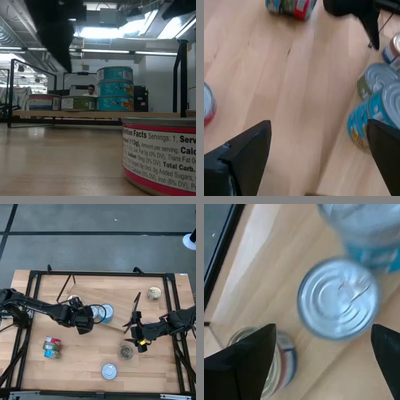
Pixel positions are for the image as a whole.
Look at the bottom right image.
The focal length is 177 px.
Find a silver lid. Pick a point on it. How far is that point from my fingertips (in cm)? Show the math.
Where the fingertips would meet: pixel (321, 334), depth ≈ 11.0 cm
Silver lid: pixel (339, 297), depth ≈ 16.5 cm
Ahead = object depth - fingertip depth = 16.5 - 11.0 = 5.5 cm
Right of the fingertips ≈ 2.2 cm
Down from the fingertips ≈ -2.5 cm
Total distance = √(ahead² + right² + down²) = √(5.5² + 2.2² + (-2.5)²) = 6.4 cm
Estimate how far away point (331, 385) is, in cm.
23.5
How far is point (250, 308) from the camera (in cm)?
28.9
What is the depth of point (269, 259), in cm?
28.3
